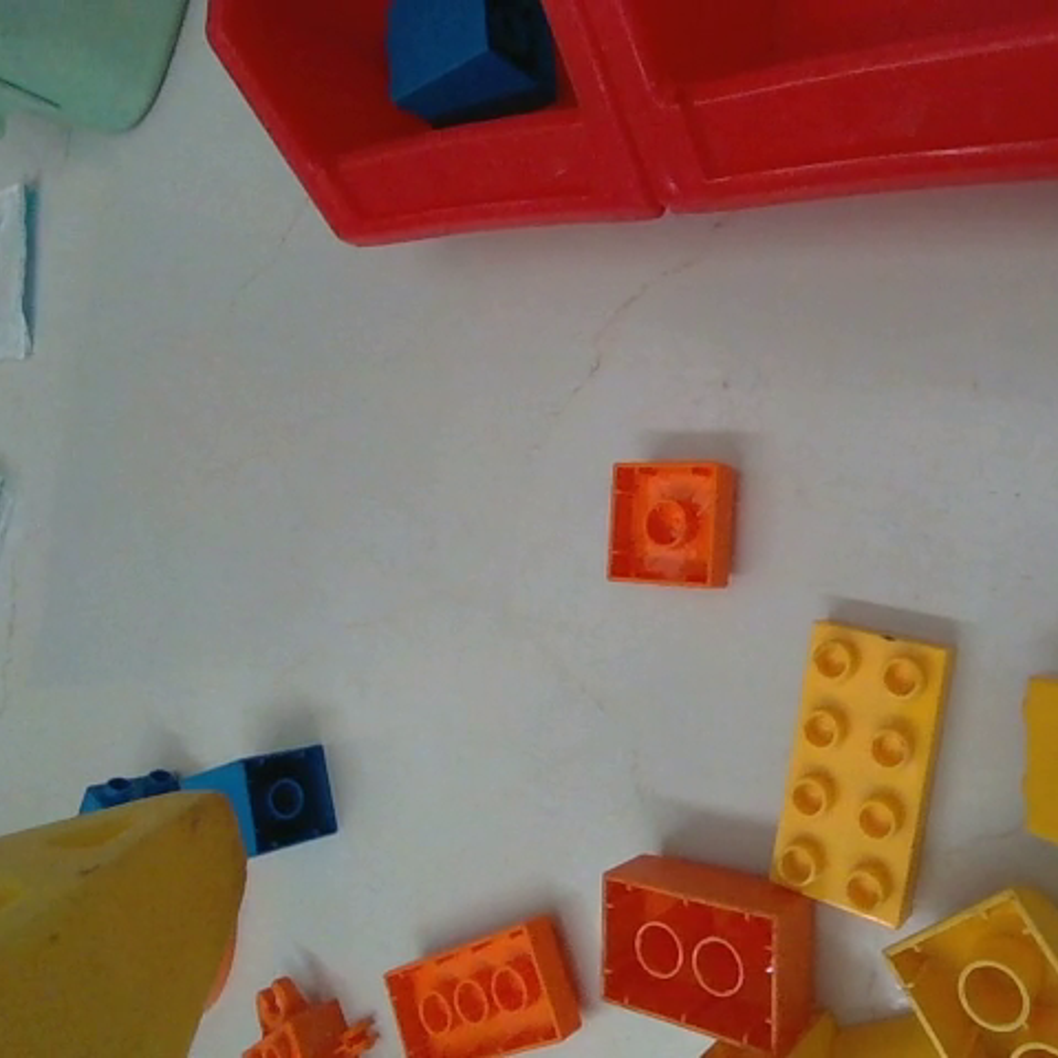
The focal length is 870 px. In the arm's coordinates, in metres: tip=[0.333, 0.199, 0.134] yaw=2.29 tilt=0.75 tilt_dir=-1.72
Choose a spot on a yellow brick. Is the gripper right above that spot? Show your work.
Yellow brick: pixel (873, 688)
Going straight down, the gripper lands at: (929, 723)
Offset right in the picture ≈ -0.013 m
Offset up in the picture ≈ 0.007 m
Picture right, in the arm's axes = (cos(yaw), sin(yaw)) = (cos(2.29), sin(2.29)) = (-0.659, 0.752)
Picture up, in the arm's axes = (-sin(yaw), cos(yaw)) = (-0.752, -0.659)
Move = offset right · picture right + offset up · picture up = -0.013 · (-0.659, 0.752) + 0.007 · (-0.752, -0.659) = (0.003, -0.014) m
Target = tip + move = (0.333, 0.199) + (0.003, -0.014) = (0.336, 0.185) m
Distance to move = √(0.003² + (-0.014)²) = 0.014 m
Lined up (within 0.02 m)? 0.014 < 0.02, so yes
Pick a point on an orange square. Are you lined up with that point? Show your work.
Orange square: pixel (673, 508)
Going straight down, the gripper lands at: (929, 723)
Offset right in the picture ≈ -0.064 m
Offset up in the picture ≈ 0.051 m
Picture right, in the arm's axes = (cos(yaw), sin(yaw)) = (cos(2.29), sin(2.29)) = (-0.659, 0.752)
Picture up, in the arm's axes = (-sin(yaw), cos(yaw)) = (-0.752, -0.659)
Move = offset right · picture right + offset up · picture up = -0.064 · (-0.659, 0.752) + 0.051 · (-0.752, -0.659) = (0.004, -0.082) m
Target = tip + move = (0.333, 0.199) + (0.004, -0.082) = (0.337, 0.117) m
Distance to move = √(0.004² + (-0.082)²) = 0.082 m
Lined up (within 0.02 m)? 0.082 ≥ 0.02, so no
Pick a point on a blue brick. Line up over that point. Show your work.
Blue brick: pixel (281, 794)
Going straight down, the gripper lands at: (929, 723)
Offset right in the picture ≈ -0.217 m
Offset up in the picture ≈ -0.040 m
Picture right, in the arm's axes = (cos(yaw), sin(yaw)) = (cos(2.29), sin(2.29)) = (-0.659, 0.752)
Picture up, in the arm's axes = (-sin(yaw), cos(yaw)) = (-0.752, -0.659)
Move = offset right · picture right + offset up · picture up = -0.217 · (-0.659, 0.752) + (-0.040) · (-0.752, -0.659) = (0.173, -0.137) m
Target = tip + move = (0.333, 0.199) + (0.173, -0.137) = (0.506, 0.062) m
Distance to move = √(0.173² + (-0.137)²) = 0.221 m
Already lined up (within 0.02 m)? 0.221 ≥ 0.02, so no
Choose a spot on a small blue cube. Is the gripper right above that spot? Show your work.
Small blue cube: pixel (472, 60)
Going straight down, the gripper lands at: (929, 723)
Offset right in the picture ≈ -0.116 m
Offset up in the picture ≈ 0.177 m
Picture right, in the arm's axes = (cos(yaw), sin(yaw)) = (cos(2.29), sin(2.29)) = (-0.659, 0.752)
Picture up, in the arm's axes = (-sin(yaw), cos(yaw)) = (-0.752, -0.659)
Move = offset right · picture right + offset up · picture up = -0.116 · (-0.659, 0.752) + 0.177 · (-0.752, -0.659) = (-0.057, -0.204) m
Target = tip + move = (0.333, 0.199) + (-0.057, -0.204) = (0.276, -0.005) m
Distance to move = √((-0.057)² + (-0.204)²) = 0.212 m
Lined up (within 0.02 m)? 0.212 ≥ 0.02, so no
